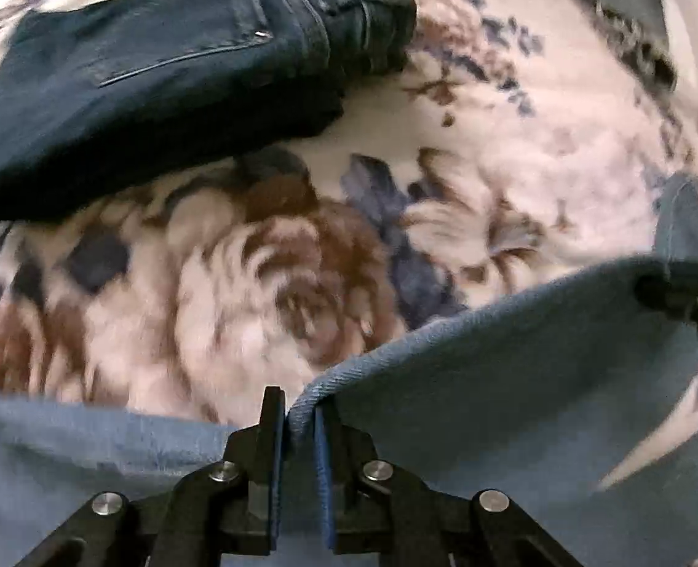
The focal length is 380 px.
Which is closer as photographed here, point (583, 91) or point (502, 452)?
point (502, 452)

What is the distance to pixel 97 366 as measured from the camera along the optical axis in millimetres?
194

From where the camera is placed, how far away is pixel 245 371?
21.0 centimetres

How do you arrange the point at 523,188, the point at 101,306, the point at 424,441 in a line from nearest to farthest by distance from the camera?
the point at 424,441, the point at 101,306, the point at 523,188

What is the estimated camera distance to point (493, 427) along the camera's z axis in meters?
0.147

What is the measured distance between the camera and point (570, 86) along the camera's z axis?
0.972 ft

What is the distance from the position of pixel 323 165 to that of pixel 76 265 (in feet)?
0.586

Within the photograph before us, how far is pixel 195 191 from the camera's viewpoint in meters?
0.221

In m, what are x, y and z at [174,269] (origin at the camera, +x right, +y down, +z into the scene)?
(-0.105, -0.009, 0.212)

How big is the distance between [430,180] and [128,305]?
0.214 m

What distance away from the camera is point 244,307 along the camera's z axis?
0.216 metres

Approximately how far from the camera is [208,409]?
0.665ft

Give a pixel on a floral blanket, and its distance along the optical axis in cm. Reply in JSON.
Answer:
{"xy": [267, 261], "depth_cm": 22.2}

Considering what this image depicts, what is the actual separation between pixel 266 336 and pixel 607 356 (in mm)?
193

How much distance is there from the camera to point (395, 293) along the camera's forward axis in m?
0.232

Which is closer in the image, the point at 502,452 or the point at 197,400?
the point at 502,452

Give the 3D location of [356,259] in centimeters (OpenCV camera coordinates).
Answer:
(0.5, -1.5, 23.2)

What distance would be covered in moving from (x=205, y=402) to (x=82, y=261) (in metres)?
0.125
